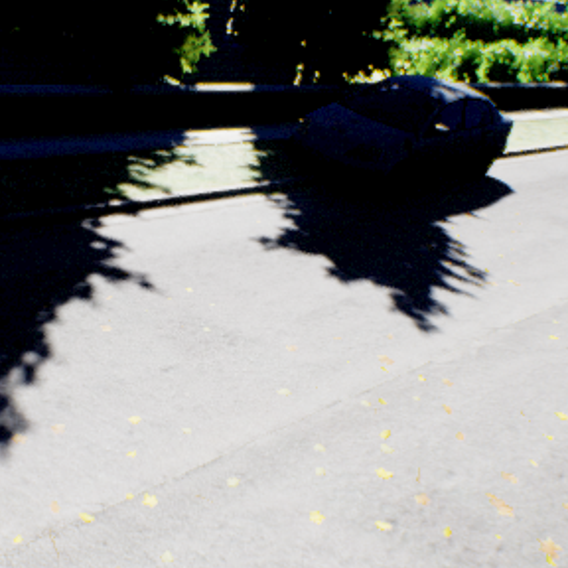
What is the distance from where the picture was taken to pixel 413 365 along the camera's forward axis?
622 cm

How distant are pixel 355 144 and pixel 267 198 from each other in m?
1.67

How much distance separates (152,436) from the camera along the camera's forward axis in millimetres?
4505

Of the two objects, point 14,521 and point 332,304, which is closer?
point 14,521

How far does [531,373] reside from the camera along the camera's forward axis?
21.5 ft

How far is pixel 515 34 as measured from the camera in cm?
2909

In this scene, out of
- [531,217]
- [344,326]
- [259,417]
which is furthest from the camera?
[531,217]

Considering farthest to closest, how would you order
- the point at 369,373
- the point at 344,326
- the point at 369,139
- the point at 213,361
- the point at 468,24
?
the point at 468,24, the point at 369,139, the point at 344,326, the point at 369,373, the point at 213,361

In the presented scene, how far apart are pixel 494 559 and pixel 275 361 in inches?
92.9

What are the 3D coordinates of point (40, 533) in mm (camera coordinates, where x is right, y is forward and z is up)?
(-1461, 3522, -1498)

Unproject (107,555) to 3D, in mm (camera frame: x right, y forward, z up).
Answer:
(-1043, 3509, -1598)

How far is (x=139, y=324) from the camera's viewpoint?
231 inches

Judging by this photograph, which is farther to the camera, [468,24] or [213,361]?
[468,24]

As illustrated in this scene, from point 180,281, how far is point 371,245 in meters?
3.13

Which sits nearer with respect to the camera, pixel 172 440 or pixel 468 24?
pixel 172 440

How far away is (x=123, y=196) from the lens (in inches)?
337

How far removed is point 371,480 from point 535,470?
4.61ft

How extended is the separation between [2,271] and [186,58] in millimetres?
7758

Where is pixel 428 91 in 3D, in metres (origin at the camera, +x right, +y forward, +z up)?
(2.38, 11.59, 3.27)

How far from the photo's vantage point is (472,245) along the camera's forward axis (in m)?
9.66

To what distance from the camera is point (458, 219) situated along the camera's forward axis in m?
10.7

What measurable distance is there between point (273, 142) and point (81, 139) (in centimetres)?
384

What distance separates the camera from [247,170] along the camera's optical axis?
10.7 meters
